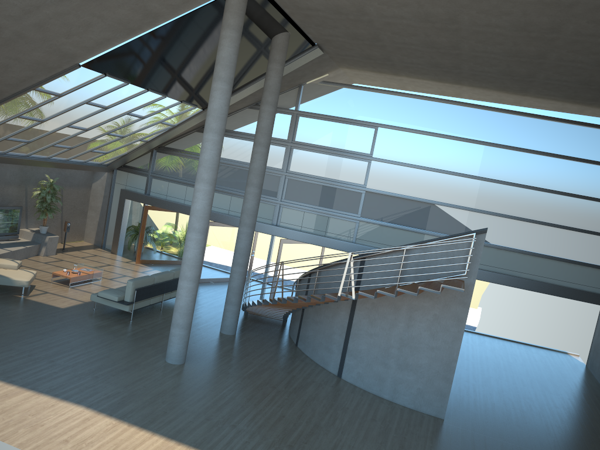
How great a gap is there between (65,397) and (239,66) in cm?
820

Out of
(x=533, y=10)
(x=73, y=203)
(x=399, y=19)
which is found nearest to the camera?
(x=533, y=10)

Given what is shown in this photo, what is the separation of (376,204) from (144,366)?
320 inches

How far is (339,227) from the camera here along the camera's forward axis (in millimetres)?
15284

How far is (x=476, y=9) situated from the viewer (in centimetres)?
849

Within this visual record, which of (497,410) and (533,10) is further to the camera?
(497,410)

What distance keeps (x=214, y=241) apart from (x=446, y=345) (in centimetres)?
887

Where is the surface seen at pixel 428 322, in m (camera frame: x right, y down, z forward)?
(2.39, 1.82, 9.67)

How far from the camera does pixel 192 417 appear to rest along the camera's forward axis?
7.98 meters

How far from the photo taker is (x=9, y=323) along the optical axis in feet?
33.7

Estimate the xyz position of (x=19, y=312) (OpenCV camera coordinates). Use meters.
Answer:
(-5.90, 1.84, 10.94)

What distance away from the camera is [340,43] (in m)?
12.2

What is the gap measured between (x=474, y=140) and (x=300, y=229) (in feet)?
18.2

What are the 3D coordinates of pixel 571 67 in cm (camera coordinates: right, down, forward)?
(557, -323, 1065)

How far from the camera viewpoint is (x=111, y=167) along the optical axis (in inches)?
706

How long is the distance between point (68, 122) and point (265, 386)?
824 cm

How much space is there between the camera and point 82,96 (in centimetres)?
1161

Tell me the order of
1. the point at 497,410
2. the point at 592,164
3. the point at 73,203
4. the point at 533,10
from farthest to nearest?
the point at 73,203
the point at 592,164
the point at 497,410
the point at 533,10

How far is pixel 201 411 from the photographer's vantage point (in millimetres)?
8216

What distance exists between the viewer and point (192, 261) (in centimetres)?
962

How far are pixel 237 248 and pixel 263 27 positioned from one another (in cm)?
482

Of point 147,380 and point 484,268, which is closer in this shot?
point 147,380

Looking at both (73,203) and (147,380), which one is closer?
(147,380)
